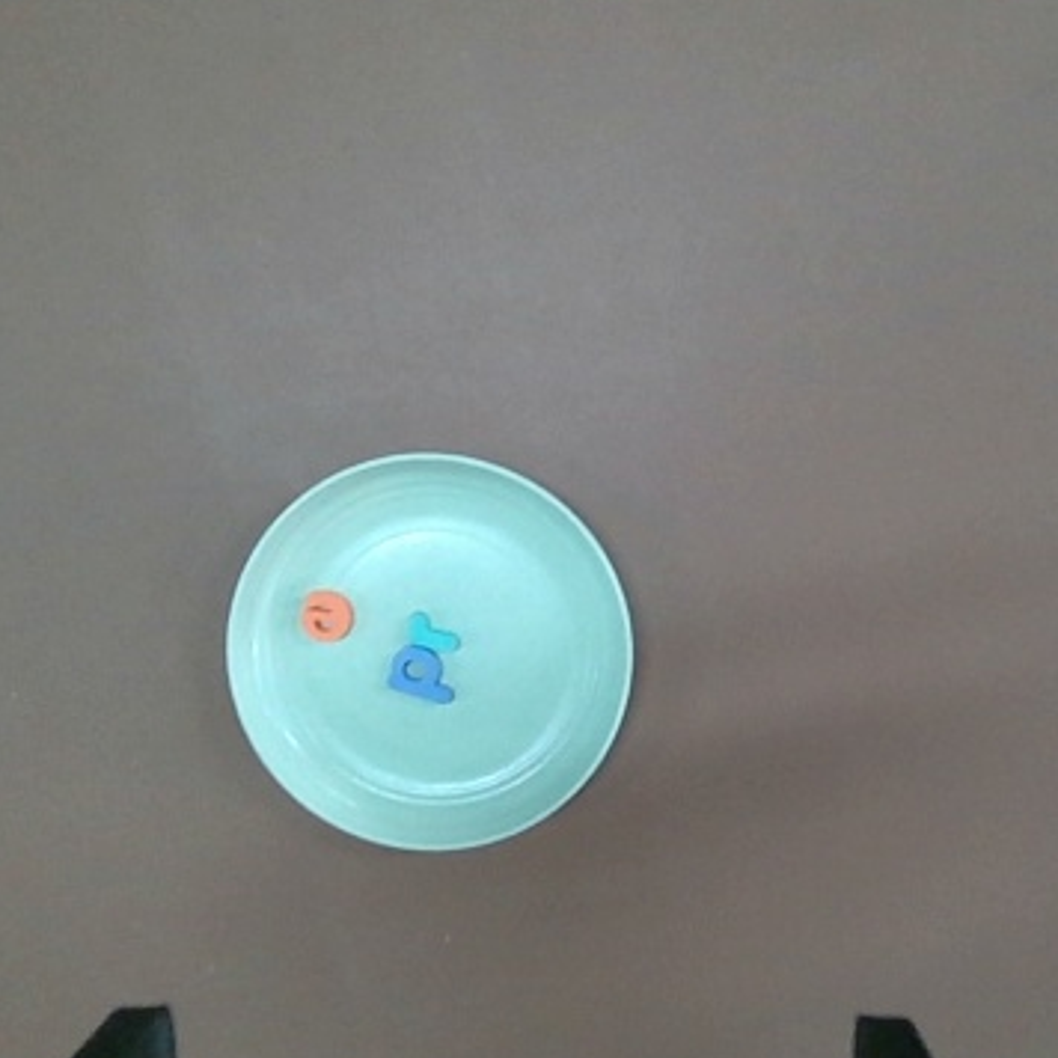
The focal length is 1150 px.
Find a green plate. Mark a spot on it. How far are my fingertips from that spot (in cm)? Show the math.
Where the fingertips would meet: pixel (526, 1044), depth: about 16.4 cm
Green plate: pixel (432, 637), depth: about 58.7 cm
Ahead = object depth - fingertip depth = 58.7 - 16.4 = 42.3 cm
Right of the fingertips: about -7.5 cm
Down from the fingertips: about -5.4 cm
Straight-line distance = sqrt(ahead^2 + right^2 + down^2) = sqrt(42.3^2 + (-7.5)^2 + (-5.4)^2) = 43.3 cm
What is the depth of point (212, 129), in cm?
55.0
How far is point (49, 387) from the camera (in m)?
0.567
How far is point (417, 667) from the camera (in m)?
0.588
